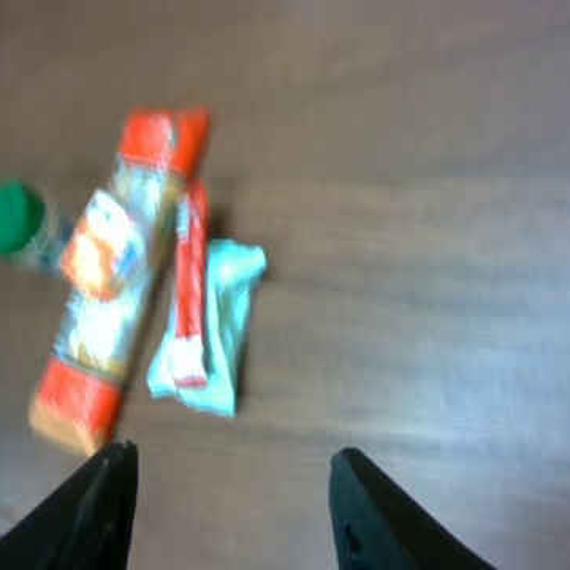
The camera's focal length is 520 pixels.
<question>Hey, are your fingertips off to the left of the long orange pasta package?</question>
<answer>No</answer>
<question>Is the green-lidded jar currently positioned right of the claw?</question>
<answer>No</answer>
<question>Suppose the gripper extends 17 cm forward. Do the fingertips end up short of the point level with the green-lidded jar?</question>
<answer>Yes</answer>
